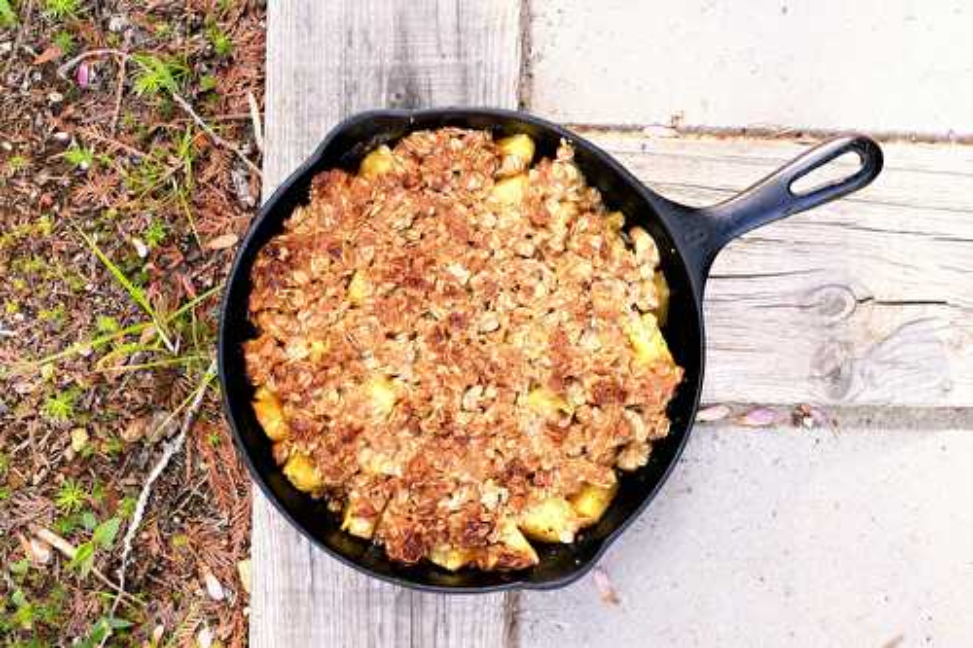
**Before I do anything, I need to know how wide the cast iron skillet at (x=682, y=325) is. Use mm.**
278 mm

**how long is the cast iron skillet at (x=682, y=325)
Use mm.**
403 mm

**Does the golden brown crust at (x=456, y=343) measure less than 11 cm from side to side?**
no

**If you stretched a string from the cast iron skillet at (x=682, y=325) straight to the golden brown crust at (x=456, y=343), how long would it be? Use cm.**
13.4 cm

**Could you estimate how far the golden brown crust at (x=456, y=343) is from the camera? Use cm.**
94.9 cm

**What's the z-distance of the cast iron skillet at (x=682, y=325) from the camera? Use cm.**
97.6 cm

